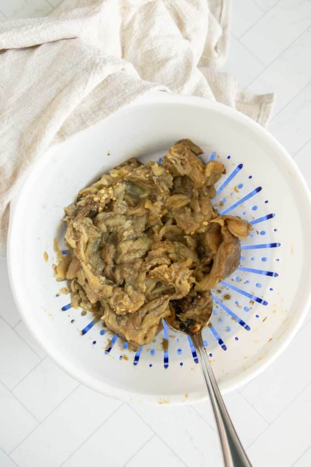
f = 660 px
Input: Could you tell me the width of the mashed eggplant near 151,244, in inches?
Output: 6.3 inches
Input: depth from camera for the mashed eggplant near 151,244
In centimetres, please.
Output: 54.6 centimetres
